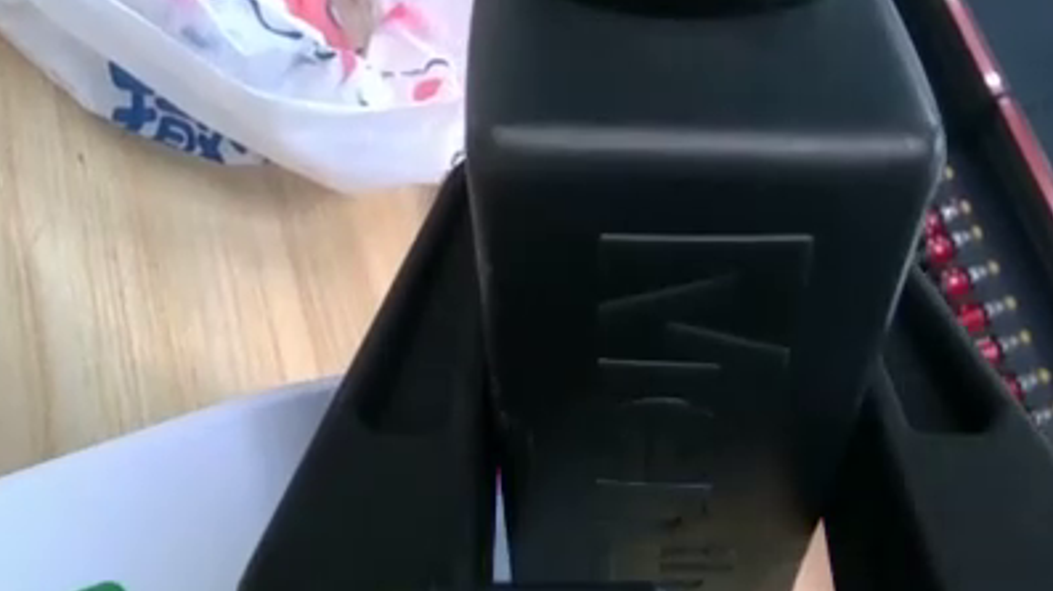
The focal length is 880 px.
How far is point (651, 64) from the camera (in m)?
0.06
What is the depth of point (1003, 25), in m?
2.06
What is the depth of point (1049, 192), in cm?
180.9
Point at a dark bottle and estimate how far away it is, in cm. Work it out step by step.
Pixel: (706, 157)
Edge pixels: (470, 188), (932, 188)
Span in the image = 932 − 470 = 462 px
Real span ≈ 3.2 cm
Depth = focal length × real span ÷ span in the image = 880 × 3.2 ÷ 462 = 6.1 cm
